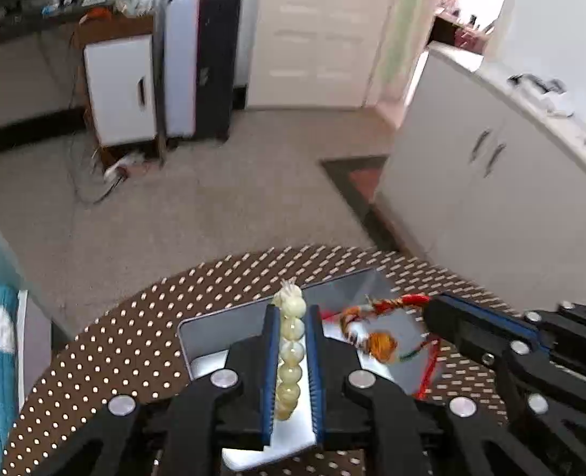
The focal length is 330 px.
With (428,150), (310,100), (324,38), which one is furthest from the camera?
(310,100)

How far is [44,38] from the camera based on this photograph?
1.169 metres

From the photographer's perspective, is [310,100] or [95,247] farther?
[310,100]

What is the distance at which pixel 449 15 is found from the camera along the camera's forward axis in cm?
408.3

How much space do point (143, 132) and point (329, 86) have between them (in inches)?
50.32

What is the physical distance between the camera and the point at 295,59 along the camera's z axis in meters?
1.803

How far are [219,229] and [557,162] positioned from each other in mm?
1177

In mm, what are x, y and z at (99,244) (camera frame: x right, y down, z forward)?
(-744, 29, 1114)

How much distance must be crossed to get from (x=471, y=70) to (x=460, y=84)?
0.221 feet

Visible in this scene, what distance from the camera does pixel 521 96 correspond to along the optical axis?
780 mm

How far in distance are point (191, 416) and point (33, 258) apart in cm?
137.6

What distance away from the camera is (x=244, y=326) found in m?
0.224

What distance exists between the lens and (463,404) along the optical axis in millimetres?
64

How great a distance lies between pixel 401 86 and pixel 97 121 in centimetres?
205.5

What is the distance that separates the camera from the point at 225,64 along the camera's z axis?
134.3cm

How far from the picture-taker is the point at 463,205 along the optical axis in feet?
3.338

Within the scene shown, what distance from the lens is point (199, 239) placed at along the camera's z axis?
1221 mm

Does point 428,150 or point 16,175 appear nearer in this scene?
point 428,150

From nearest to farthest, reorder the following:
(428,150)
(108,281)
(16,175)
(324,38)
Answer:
1. (108,281)
2. (428,150)
3. (16,175)
4. (324,38)

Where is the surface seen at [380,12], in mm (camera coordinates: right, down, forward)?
(560, -1429, 1689)

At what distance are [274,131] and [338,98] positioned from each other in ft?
2.044

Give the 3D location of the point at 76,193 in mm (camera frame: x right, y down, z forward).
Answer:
(-988, -197, 1262)
